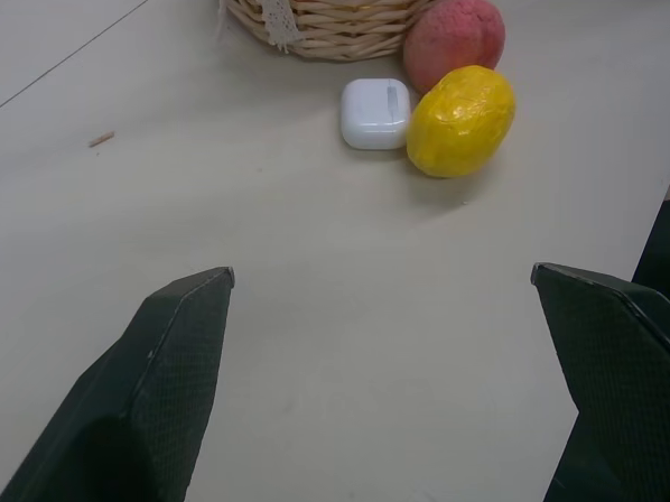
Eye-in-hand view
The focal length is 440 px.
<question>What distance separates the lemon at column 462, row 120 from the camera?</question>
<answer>23 cm.</answer>
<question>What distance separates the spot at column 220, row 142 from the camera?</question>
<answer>29 cm.</answer>
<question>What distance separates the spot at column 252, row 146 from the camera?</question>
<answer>29 cm.</answer>
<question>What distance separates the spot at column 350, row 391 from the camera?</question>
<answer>21 cm.</answer>
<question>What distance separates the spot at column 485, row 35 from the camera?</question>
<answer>27 cm.</answer>
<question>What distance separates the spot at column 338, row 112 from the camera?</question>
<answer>30 cm.</answer>
